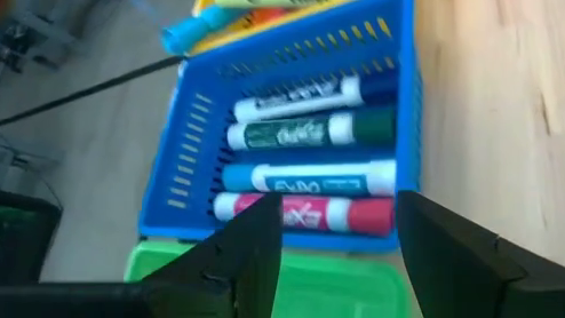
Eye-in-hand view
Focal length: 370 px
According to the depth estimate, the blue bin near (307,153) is 23 centimetres from the camera.
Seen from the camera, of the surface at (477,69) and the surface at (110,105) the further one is the surface at (110,105).
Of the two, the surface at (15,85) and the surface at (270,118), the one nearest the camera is the surface at (270,118).
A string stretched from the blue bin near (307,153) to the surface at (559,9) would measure 15 centimetres.
